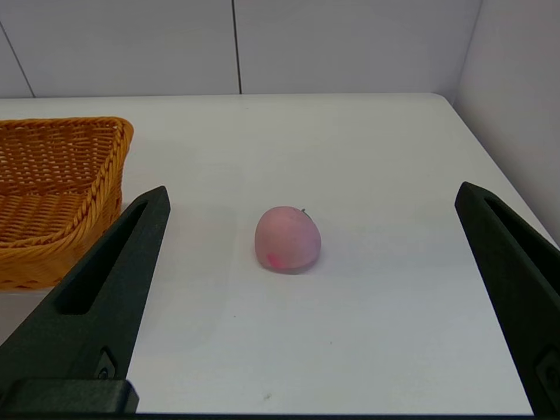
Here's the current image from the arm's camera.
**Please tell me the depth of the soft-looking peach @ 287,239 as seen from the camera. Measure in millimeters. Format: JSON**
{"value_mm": 335}

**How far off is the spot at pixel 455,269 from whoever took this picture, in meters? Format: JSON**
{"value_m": 0.352}

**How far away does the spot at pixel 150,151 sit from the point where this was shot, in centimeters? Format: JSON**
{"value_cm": 54.5}

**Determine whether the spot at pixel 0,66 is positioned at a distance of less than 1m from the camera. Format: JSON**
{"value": true}

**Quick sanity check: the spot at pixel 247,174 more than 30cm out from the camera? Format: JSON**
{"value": true}

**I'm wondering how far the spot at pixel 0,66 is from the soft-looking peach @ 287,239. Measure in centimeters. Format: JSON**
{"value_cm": 66.5}

